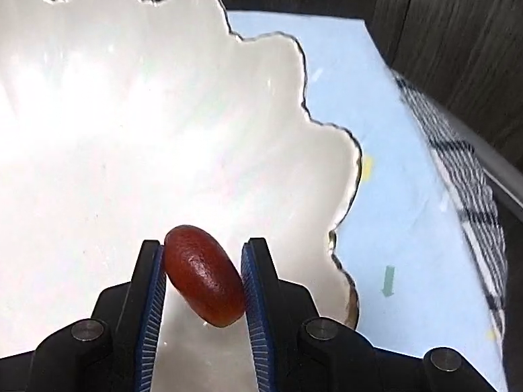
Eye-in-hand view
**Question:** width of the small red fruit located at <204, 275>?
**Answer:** Best guess: 1.7 centimetres.

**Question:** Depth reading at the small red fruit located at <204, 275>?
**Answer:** I'd say 10.3 centimetres.

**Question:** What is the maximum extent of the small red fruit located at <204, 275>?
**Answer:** That's around 3.1 centimetres.

